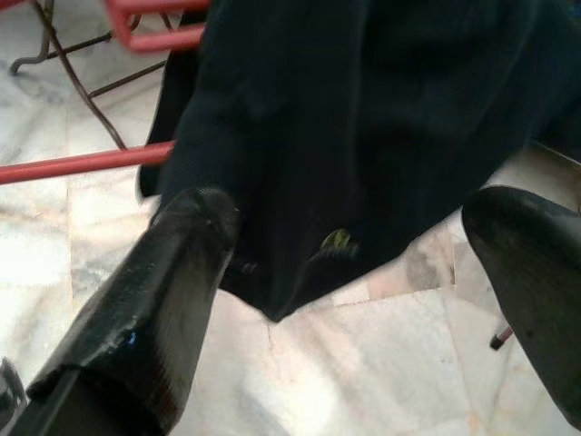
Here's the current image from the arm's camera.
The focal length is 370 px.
farther from viewpoint pixel (207, 34) vs pixel (441, 299)	pixel (441, 299)
greater camera distance (pixel (162, 262), pixel (74, 292))	pixel (74, 292)
pixel (381, 312) depth	0.879 m
